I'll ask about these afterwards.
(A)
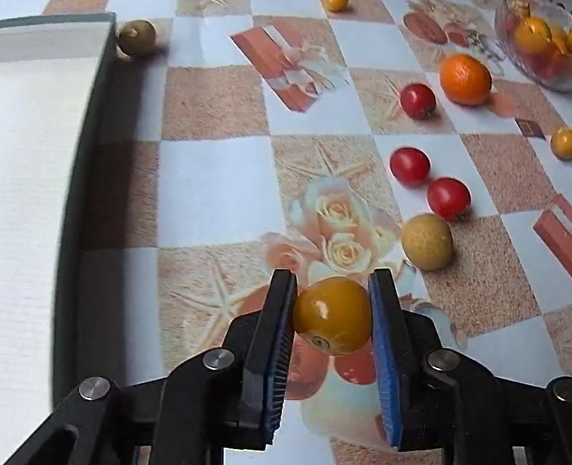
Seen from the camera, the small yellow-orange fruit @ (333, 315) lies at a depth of 11 centimetres.
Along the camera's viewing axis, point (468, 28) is 34 centimetres out.
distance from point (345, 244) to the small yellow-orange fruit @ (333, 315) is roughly 9 centimetres
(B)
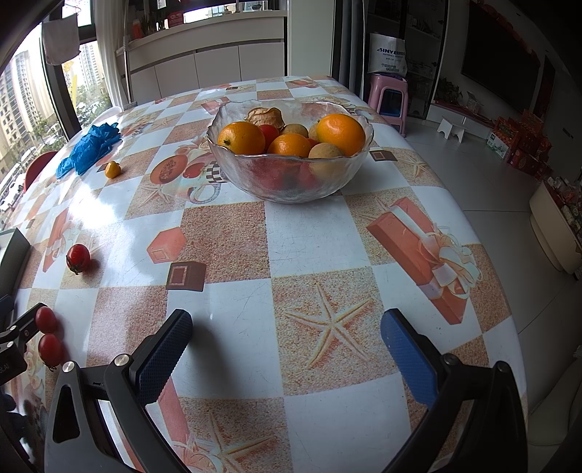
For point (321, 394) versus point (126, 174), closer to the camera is point (321, 394).
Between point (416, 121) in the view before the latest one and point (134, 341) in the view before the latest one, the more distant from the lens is point (416, 121) in the view before the latest one.
